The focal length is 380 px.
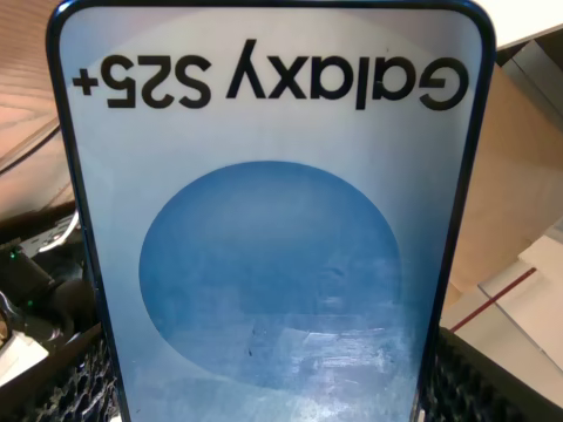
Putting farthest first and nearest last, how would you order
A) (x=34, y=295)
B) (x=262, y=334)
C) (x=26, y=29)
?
(x=34, y=295) → (x=26, y=29) → (x=262, y=334)

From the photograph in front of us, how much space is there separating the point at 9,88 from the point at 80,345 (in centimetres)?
30.3

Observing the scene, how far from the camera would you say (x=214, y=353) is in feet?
0.28

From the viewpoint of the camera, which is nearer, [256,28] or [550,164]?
[256,28]

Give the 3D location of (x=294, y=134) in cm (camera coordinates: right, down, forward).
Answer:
(0.2, -1.4, 6.8)

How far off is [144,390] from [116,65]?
0.07 metres

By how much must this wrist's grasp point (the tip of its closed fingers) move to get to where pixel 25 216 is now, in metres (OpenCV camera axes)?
(-0.347, -0.027, 0.414)

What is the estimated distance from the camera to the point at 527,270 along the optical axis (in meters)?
2.91

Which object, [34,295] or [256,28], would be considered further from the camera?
[34,295]

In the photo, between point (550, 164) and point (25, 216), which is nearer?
point (25, 216)

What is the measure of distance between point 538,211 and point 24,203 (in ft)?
3.32

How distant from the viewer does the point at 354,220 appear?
7.4cm

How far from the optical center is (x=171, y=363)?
87 mm

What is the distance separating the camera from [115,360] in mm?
88

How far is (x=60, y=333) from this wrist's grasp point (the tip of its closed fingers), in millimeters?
457

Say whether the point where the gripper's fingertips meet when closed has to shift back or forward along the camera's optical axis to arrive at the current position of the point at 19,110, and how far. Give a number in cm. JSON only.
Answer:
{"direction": "forward", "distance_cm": 22.8}

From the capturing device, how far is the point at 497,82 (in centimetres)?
84.5

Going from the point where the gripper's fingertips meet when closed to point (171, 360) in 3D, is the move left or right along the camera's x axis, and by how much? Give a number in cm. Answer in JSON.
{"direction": "left", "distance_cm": 2.2}

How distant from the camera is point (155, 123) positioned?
0.219 feet

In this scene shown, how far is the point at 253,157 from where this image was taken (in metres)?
0.07

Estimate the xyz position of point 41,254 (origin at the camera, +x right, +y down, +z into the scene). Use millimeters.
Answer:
(-353, 65, 550)

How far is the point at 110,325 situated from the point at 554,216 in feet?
3.43

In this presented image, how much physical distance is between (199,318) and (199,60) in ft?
0.17

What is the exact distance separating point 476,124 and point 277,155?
0.04 m

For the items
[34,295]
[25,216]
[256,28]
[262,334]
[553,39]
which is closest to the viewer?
[256,28]

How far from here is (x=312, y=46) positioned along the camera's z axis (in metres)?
0.06

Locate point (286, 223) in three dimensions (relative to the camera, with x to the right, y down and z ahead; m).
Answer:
(0.001, 0.002, 0.074)
